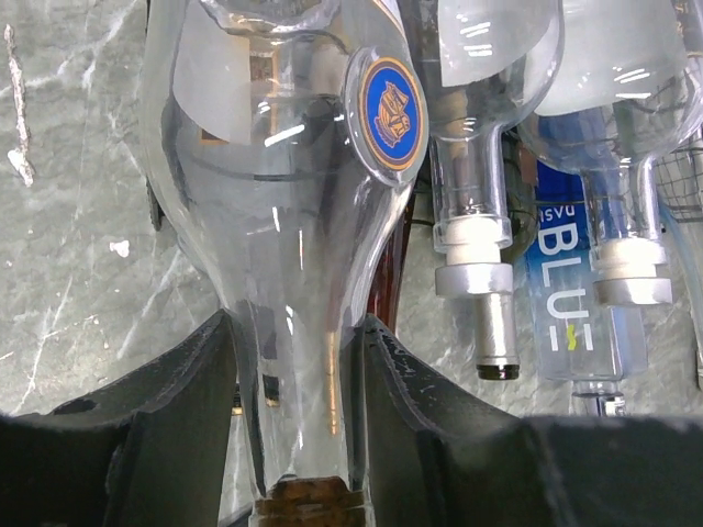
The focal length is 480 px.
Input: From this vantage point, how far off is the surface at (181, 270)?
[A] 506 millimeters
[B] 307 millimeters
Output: B
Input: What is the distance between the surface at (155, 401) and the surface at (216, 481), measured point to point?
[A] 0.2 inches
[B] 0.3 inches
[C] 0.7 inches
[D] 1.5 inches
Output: D
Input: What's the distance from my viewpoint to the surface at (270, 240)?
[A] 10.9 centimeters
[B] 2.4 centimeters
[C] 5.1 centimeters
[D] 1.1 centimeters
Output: A
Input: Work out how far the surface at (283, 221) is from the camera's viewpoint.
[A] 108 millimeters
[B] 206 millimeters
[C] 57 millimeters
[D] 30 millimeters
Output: A
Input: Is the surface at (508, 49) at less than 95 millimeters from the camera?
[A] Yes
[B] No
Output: B
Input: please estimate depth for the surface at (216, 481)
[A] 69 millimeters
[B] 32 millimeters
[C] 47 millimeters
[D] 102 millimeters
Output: D
